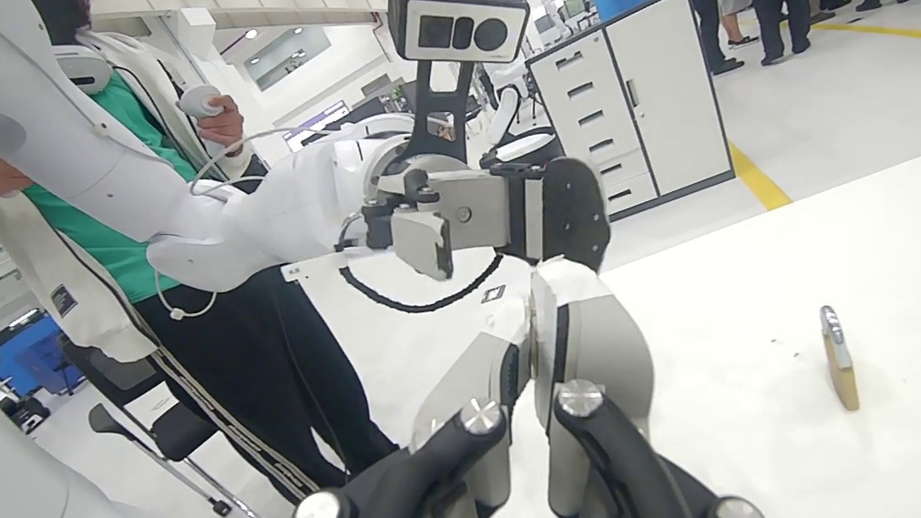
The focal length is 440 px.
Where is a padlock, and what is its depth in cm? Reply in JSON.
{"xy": [841, 360], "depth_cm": 26.1}
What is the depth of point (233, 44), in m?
5.421
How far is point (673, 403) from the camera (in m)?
0.338
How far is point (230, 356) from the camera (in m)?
0.871
